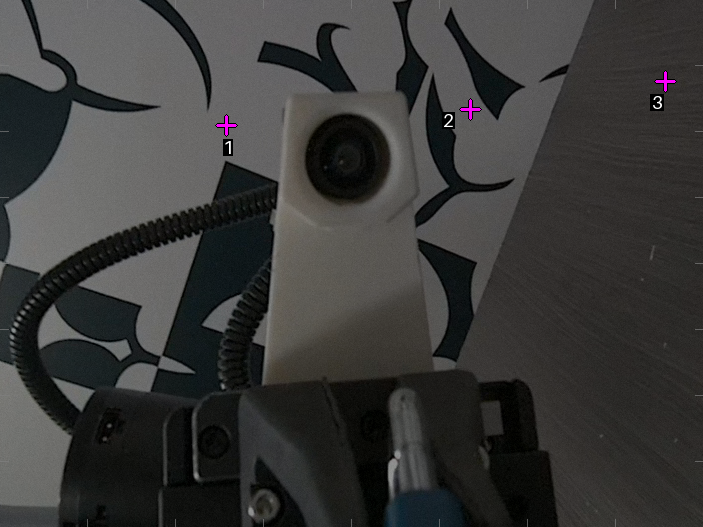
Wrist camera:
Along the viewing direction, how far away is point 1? The camera is 70.0 cm from point 1.
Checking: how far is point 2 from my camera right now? Depth: 73.2 cm.
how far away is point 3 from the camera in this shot I'd say 49.8 cm.
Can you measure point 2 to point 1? About 25.9 cm apart.
